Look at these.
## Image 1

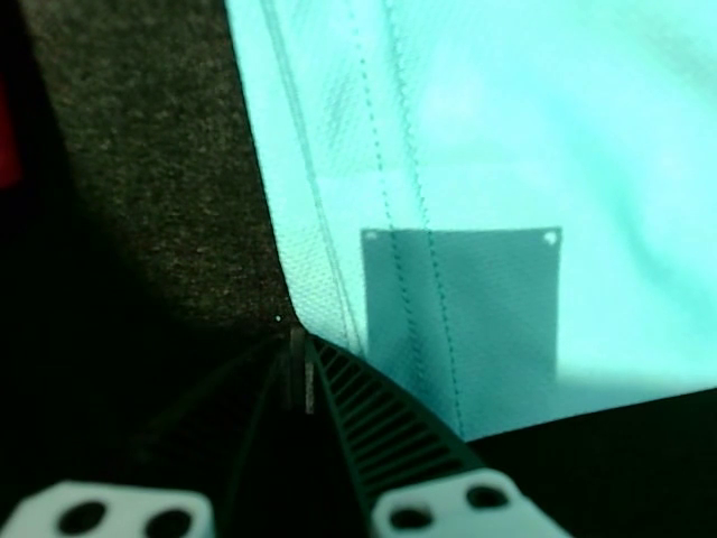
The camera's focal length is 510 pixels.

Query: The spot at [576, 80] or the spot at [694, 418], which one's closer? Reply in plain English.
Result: Going with the spot at [576, 80].
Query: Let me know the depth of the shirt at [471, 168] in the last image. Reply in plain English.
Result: Close to 126 mm.
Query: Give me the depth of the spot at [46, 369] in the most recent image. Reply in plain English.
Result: 127 mm.
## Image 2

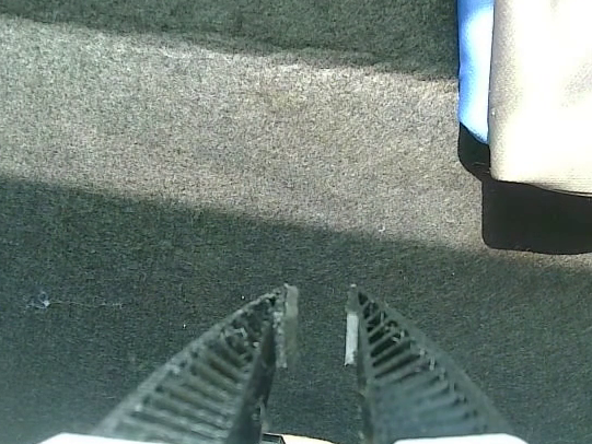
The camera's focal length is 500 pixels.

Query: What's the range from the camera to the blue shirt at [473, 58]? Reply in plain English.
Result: 213 mm or so.
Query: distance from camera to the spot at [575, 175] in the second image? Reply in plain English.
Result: I'd say 186 mm.
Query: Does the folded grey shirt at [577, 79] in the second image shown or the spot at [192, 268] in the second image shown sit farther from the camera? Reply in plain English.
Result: I think the spot at [192, 268] in the second image shown.
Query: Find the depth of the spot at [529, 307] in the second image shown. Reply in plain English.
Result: The camera is 266 mm from the spot at [529, 307] in the second image shown.
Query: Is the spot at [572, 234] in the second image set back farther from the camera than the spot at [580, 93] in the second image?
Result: Yes.
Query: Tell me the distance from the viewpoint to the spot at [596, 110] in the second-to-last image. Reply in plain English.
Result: About 124 mm from the camera.
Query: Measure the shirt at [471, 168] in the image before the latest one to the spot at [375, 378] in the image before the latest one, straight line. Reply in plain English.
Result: Roughly 56 mm.
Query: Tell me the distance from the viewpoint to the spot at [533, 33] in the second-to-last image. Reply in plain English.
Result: Close to 118 mm.
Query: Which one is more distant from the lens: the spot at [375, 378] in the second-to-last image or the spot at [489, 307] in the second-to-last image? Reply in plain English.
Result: Farther: the spot at [489, 307] in the second-to-last image
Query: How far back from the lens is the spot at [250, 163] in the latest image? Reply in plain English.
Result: Around 262 mm.
